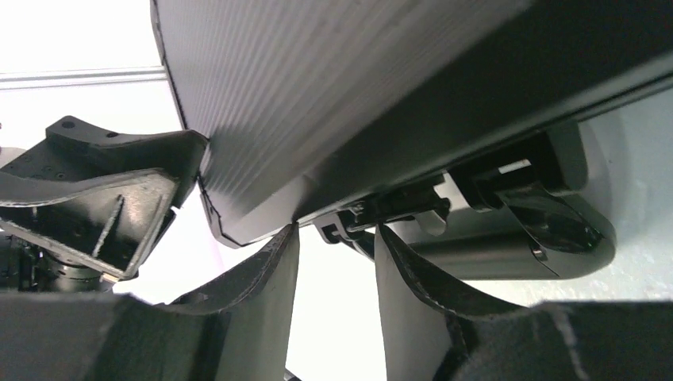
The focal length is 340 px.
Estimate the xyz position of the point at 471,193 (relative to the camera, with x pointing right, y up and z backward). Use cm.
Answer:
(4.3, -0.1, -11.1)

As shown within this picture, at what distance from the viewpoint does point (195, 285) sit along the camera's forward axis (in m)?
0.872

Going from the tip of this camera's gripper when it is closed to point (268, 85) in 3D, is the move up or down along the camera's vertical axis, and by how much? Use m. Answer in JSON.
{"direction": "up", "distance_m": 0.053}

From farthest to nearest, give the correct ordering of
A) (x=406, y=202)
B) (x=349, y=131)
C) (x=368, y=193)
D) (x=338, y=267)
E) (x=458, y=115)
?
(x=338, y=267) > (x=406, y=202) > (x=368, y=193) > (x=349, y=131) > (x=458, y=115)

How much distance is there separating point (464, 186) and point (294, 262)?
6.6cm

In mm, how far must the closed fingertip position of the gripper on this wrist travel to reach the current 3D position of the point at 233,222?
80

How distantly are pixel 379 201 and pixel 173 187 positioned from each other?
118 mm

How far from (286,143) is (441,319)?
0.263 feet

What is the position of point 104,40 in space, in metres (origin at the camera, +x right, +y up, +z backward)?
(-0.500, 0.318, -0.719)

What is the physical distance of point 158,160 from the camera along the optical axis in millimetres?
227

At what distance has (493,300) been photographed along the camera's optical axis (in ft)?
0.224

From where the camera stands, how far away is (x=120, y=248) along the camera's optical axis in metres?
0.209

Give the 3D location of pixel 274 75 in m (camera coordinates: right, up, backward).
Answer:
(-0.022, 0.038, -0.113)

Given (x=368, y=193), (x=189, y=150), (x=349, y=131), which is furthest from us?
(x=189, y=150)

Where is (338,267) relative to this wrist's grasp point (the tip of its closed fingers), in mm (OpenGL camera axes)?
(1, -55, -170)

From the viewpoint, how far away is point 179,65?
0.771 feet

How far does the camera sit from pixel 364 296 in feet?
0.958

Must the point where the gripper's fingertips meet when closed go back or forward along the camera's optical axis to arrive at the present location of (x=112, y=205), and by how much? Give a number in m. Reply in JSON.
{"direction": "forward", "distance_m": 0.045}

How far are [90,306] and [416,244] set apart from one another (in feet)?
0.580

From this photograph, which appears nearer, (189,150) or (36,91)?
(189,150)

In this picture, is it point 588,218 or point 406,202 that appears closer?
point 588,218

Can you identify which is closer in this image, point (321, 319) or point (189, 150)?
point (189, 150)

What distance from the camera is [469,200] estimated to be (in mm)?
113

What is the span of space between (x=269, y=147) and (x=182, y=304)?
0.075 m

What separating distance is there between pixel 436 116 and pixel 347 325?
0.307 metres

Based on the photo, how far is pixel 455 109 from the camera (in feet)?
0.200

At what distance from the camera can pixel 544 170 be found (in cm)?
9.0
